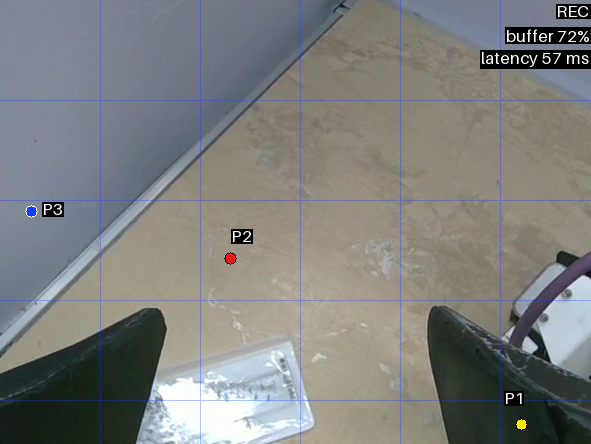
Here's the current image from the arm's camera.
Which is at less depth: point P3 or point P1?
Point P1.
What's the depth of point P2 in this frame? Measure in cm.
Point P2 sits about 44.3 cm away.
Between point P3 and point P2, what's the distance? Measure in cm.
Best guess: 17.1 cm.
